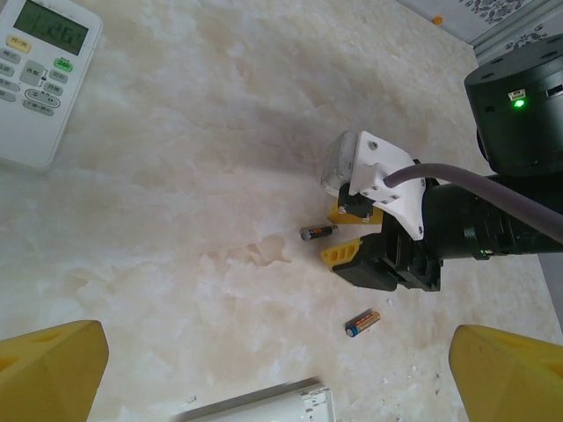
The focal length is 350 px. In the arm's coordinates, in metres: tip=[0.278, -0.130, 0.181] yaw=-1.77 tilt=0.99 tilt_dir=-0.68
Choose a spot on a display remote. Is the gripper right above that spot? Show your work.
Display remote: at (40, 79)
Where the gripper would land: (128, 344)
Gap right in the image ~ -0.084 m
Gap up in the image ~ 0.159 m
Image right, in the arm's axes = (cos(yaw), sin(yaw)) = (cos(-1.77), sin(-1.77)) = (-0.198, -0.980)
Image up, in the arm's axes = (-sin(yaw), cos(yaw)) = (0.980, -0.198)
Move = gap right * image right + gap up * image up = -0.084 * (-0.198, -0.980) + 0.159 * (0.980, -0.198) = (0.172, 0.051) m
Target = tip + move = (0.278, -0.130) + (0.172, 0.051) = (0.450, -0.079) m
Length of the move = sqrt(0.172**2 + 0.051**2) = 0.179 m
Lined up (within 0.02 m)? 0.179 >= 0.02, so no
